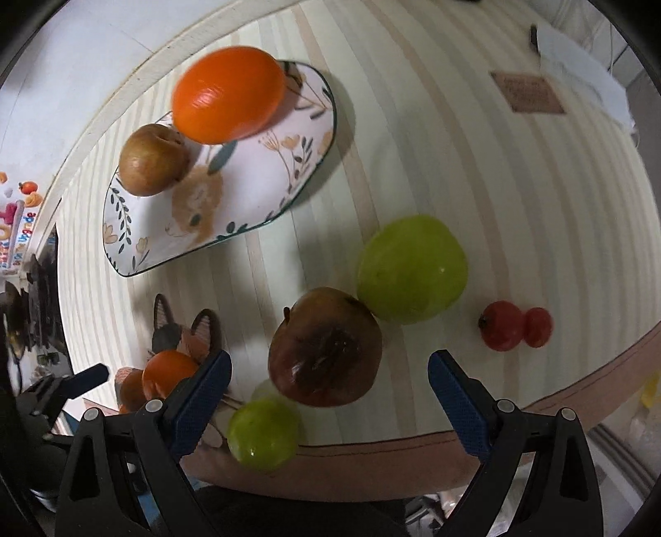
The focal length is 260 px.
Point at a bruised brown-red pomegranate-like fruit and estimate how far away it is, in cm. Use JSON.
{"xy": [324, 347], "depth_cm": 11.2}
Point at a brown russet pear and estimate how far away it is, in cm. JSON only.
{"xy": [152, 161], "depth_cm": 14.6}
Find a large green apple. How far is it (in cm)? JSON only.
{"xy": [410, 269], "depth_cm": 11.4}
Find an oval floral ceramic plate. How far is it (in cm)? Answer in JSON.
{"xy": [264, 181], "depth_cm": 17.0}
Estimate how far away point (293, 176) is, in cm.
16.0
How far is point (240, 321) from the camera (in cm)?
18.7
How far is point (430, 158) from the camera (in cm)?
15.1
